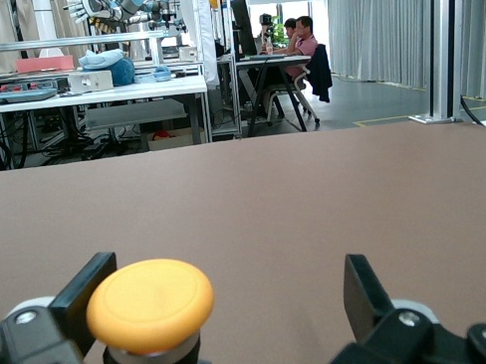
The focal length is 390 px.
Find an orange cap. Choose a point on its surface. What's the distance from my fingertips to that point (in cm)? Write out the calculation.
Where the fingertips would meet: at (230, 275), depth ≈ 16.4 cm
Orange cap: at (150, 305), depth ≈ 11.0 cm
Ahead = object depth - fingertip depth = 11.0 - 16.4 = -5.4 cm
Right of the fingertips ≈ -2.0 cm
Down from the fingertips ≈ -1.1 cm
Straight-line distance = √(ahead² + right² + down²) = √((-5.4)² + (-2.0)² + (-1.1)²) = 5.9 cm
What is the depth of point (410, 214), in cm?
32.4
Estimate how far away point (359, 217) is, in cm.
32.5
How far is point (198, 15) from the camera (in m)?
2.235
